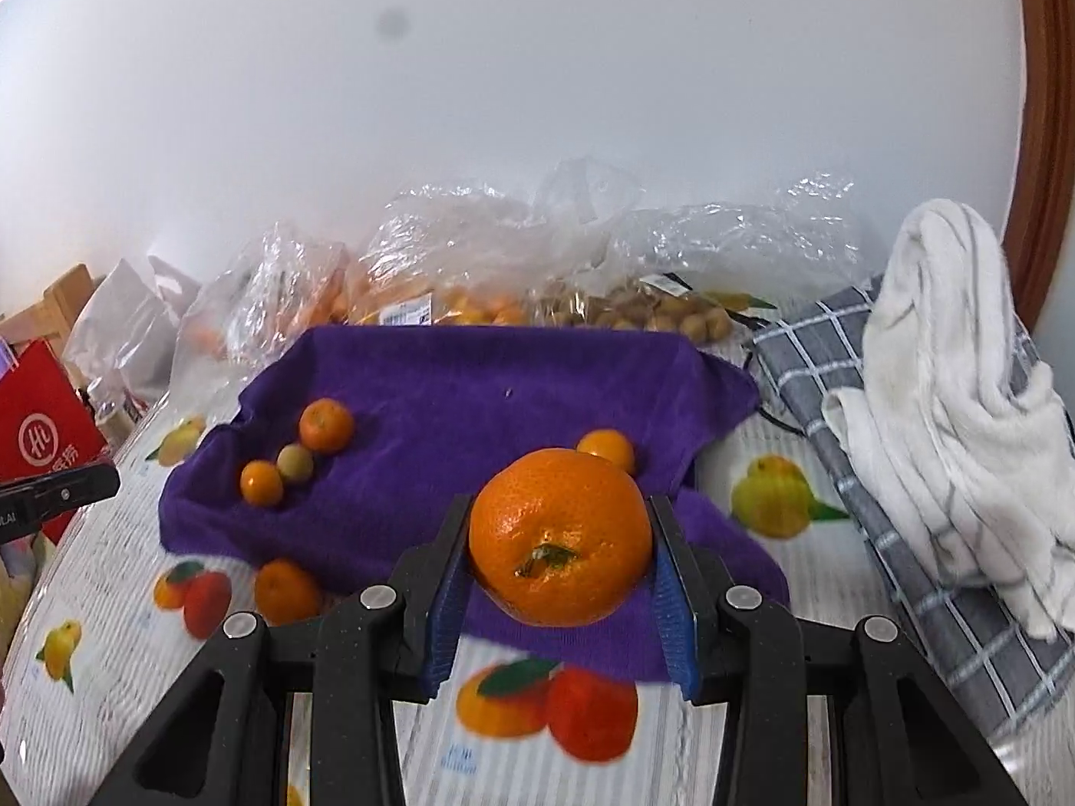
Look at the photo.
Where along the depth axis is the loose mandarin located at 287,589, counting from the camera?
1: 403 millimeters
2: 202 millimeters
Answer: 2
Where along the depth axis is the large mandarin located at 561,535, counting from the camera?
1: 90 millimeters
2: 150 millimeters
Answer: 1
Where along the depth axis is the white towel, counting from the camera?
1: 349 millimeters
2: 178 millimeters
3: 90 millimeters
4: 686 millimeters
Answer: 2
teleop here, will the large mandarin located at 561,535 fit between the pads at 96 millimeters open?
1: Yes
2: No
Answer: 1
